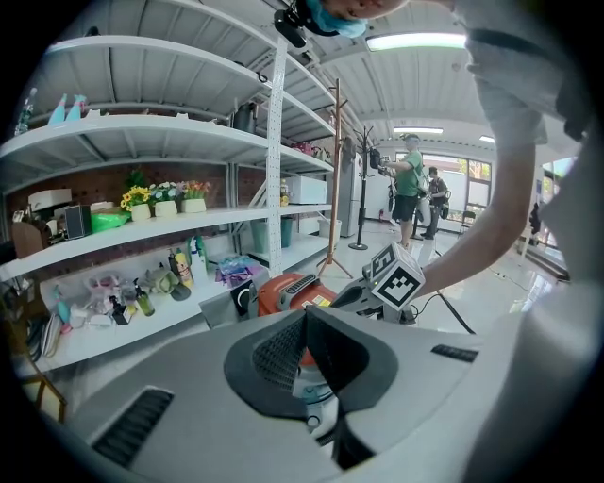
[request] distance camera the spot at pixel x=359, y=158
[a] 5.0ft
[b] 2.3ft
[c] 7.4ft
[d] 3.4ft
[reply] [c]
[request] The spot at pixel x=282, y=123 — depth?
[a] 3.9ft
[b] 2.1ft
[c] 7.2ft
[reply] [a]
[request] What's the depth to the spot at pixel x=293, y=253?
[a] 4.4ft
[b] 2.1ft
[c] 1.0ft
[d] 9.3ft
[reply] [a]
